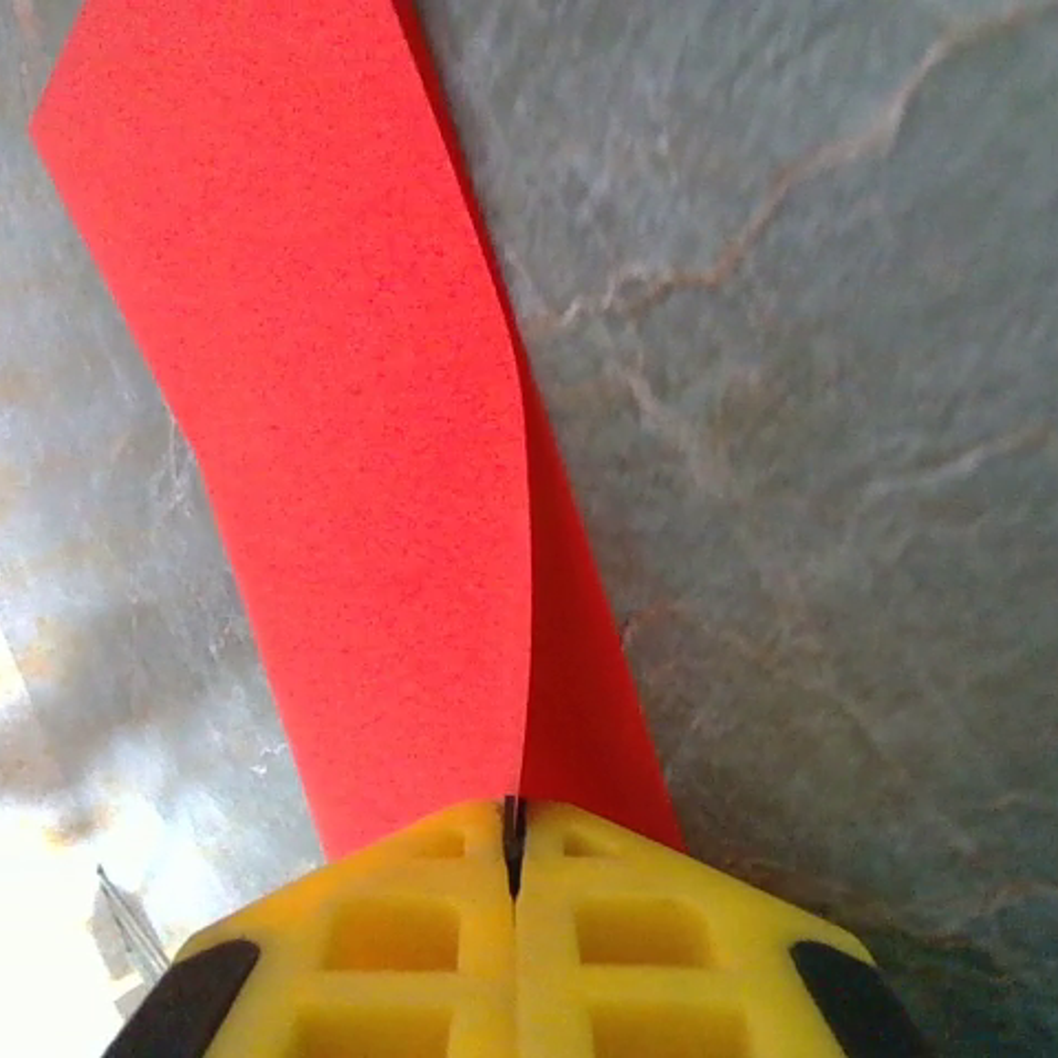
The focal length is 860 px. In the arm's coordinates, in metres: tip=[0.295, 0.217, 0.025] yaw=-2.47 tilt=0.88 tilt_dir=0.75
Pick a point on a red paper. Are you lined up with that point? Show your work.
Red paper: pixel (252, 159)
Going straight down, the gripper lands at: (585, 805)
Offset right in the image ≈ -0.057 m
Offset up in the image ≈ 0.063 m
Image right, in the arm's axes = (cos(yaw), sin(yaw)) = (cos(-2.47), sin(-2.47)) = (-0.783, -0.622)
Image up, in the arm's axes = (-sin(yaw), cos(yaw)) = (0.622, -0.783)
Move = offset right × image right + offset up × image up = -0.057 × (-0.783, -0.622) + 0.063 × (0.622, -0.783) = (0.084, -0.014) m
Target = tip + move = (0.295, 0.217) + (0.084, -0.014) = (0.379, 0.203) m
Distance to move = √(0.084² + (-0.014)²) = 0.085 m
Lined up (within 0.02 m)? 0.085 ≥ 0.02, so no
